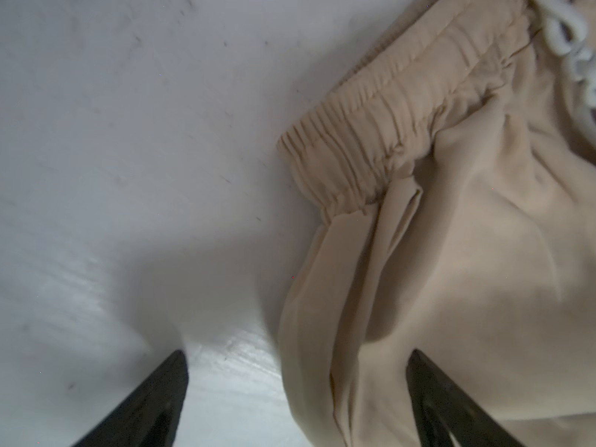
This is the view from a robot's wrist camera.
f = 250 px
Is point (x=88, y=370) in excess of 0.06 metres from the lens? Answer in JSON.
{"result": true}

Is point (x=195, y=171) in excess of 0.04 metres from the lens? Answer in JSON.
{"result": true}

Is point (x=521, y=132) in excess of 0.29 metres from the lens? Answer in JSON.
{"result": false}

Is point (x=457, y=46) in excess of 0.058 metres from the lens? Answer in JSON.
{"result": true}

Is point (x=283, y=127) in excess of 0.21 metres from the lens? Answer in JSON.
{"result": false}

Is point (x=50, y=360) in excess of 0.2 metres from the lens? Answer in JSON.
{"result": false}

